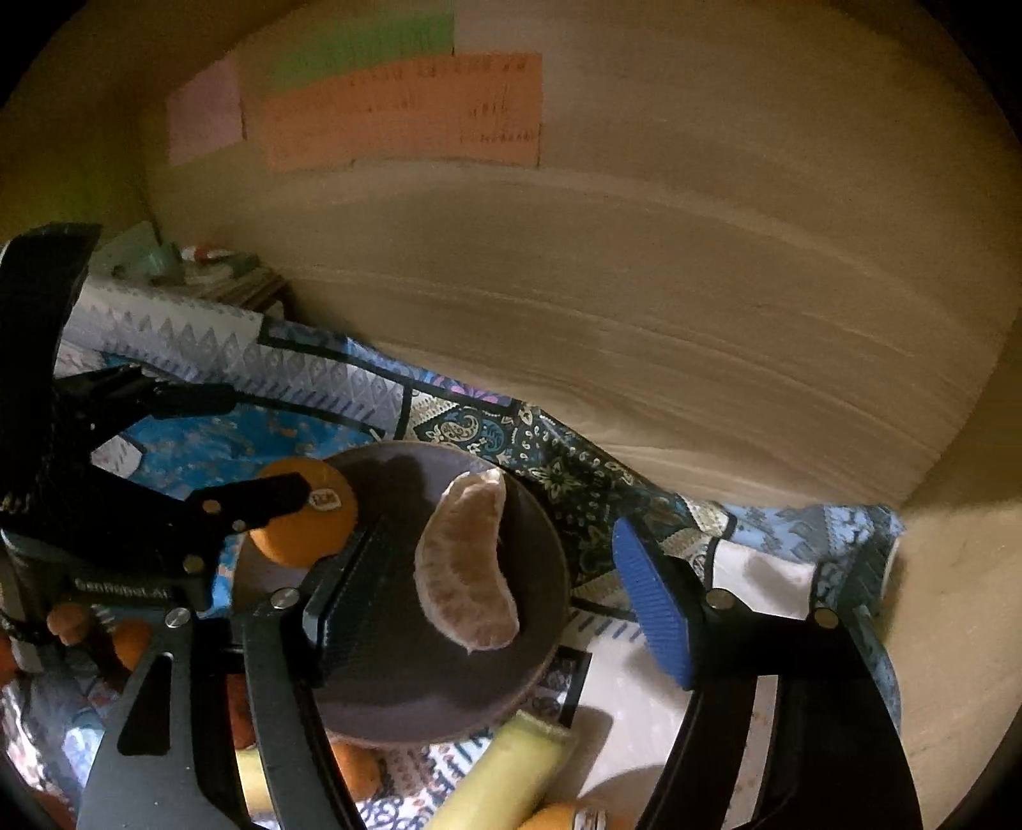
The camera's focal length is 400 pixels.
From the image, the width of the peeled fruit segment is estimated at 4.5 cm.
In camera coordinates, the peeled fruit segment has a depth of 19.6 cm.
